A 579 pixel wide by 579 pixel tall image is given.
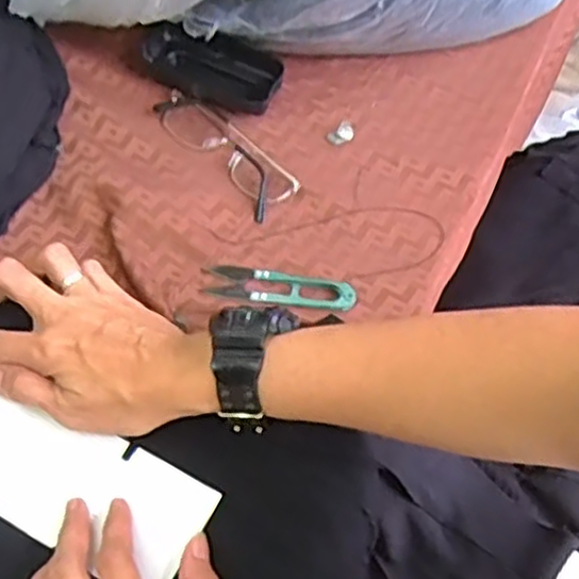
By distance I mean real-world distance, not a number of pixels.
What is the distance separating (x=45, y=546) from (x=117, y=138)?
29.7 centimetres

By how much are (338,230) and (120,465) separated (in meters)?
0.221

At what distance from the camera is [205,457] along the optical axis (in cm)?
43.2

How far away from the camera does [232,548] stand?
408mm

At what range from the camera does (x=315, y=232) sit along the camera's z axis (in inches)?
20.83

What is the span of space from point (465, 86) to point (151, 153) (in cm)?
25.9

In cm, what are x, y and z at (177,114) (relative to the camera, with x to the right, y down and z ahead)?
(-8.7, -13.6, 57.9)

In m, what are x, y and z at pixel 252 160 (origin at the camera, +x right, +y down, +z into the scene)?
(-0.027, -0.094, 0.543)

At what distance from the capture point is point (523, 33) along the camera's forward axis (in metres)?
0.647

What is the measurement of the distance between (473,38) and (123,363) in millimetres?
398

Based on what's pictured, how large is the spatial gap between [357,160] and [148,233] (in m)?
0.170

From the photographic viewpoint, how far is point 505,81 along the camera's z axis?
24.65 inches

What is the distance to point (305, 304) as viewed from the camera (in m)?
0.492

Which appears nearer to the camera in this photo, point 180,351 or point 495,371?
point 495,371

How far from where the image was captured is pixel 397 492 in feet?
1.685

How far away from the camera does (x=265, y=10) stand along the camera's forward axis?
51.0cm

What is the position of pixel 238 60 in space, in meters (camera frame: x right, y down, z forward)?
(-0.040, -0.181, 0.593)

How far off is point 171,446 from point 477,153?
1.051 feet

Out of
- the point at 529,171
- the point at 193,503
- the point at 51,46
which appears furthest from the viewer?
the point at 529,171

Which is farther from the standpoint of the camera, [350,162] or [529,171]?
[529,171]

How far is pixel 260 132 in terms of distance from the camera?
572 mm

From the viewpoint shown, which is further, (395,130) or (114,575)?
(395,130)

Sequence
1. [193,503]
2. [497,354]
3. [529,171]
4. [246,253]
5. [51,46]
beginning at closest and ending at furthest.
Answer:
[497,354] → [193,503] → [246,253] → [51,46] → [529,171]
